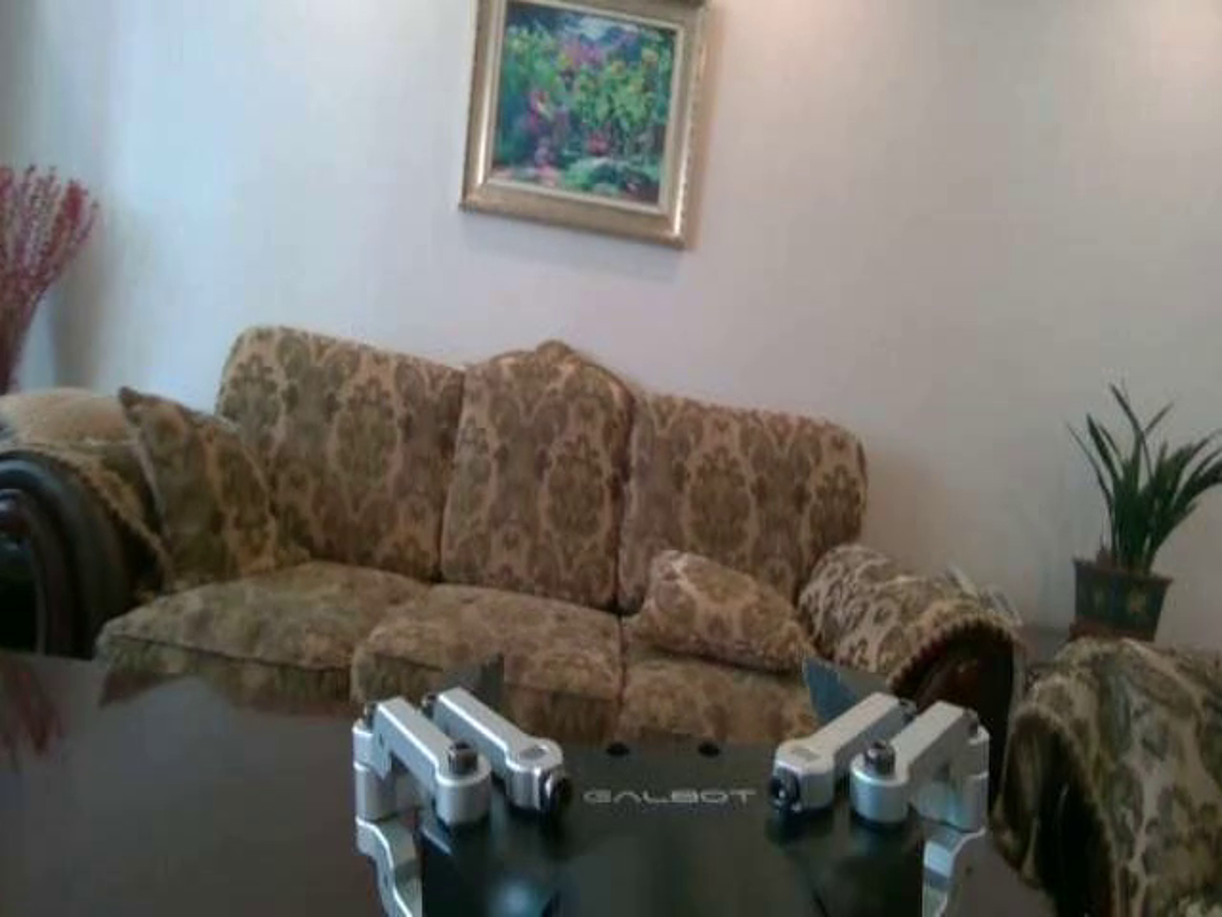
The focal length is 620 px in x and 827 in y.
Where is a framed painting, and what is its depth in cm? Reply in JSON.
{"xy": [583, 86], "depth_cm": 220.0}
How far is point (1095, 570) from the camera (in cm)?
204.3
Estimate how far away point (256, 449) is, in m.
1.895
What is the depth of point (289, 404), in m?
1.925
